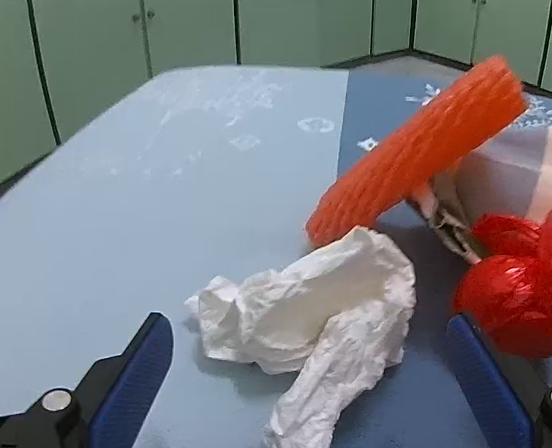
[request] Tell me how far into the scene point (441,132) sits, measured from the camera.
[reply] Point (441,132) sits about 15.0 cm away.
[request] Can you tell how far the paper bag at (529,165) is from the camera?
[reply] Roughly 17.7 cm.
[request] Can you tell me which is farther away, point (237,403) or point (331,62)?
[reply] Point (331,62) is the farther one.
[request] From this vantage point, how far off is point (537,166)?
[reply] 17.4 cm, roughly.
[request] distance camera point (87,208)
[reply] Its depth is about 27.0 cm.
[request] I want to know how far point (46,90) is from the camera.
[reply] Roughly 127.1 cm from the viewpoint.
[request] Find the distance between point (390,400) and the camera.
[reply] I'd estimate 14.9 cm.
